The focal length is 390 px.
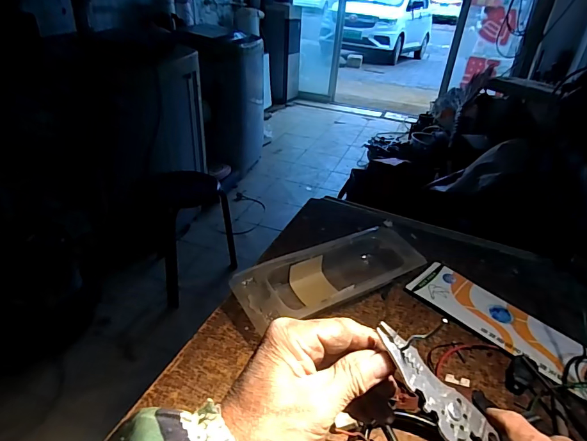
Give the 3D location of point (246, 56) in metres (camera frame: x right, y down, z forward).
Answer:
(-0.302, -1.043, 2.472)

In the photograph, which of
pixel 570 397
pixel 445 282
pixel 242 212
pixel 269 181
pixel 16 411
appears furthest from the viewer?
pixel 269 181

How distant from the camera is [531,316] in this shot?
486 millimetres

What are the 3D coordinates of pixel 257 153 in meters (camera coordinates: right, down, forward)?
(-0.261, -0.478, 2.780)

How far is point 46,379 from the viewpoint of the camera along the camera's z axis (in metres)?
1.281

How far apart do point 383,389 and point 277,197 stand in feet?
7.293

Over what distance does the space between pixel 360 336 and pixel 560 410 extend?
0.887 feet

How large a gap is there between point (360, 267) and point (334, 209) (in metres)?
0.149

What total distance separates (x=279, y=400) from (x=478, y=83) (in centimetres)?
278.9

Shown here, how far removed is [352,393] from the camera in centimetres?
24.2

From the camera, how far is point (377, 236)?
0.543m

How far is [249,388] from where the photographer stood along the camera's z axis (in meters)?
0.231

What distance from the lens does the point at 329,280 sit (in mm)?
510

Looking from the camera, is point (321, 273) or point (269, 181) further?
point (269, 181)

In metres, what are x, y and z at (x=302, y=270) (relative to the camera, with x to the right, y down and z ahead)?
(0.011, 0.064, 0.503)

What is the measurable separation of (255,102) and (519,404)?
249.9 cm

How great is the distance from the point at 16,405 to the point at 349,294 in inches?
50.33

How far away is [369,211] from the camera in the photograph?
0.683 metres

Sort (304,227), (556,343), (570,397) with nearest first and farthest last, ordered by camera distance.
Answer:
1. (570,397)
2. (556,343)
3. (304,227)

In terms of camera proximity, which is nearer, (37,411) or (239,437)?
(239,437)

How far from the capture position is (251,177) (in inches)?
104.16

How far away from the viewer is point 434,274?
21.31 inches

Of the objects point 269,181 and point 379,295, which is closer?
point 379,295
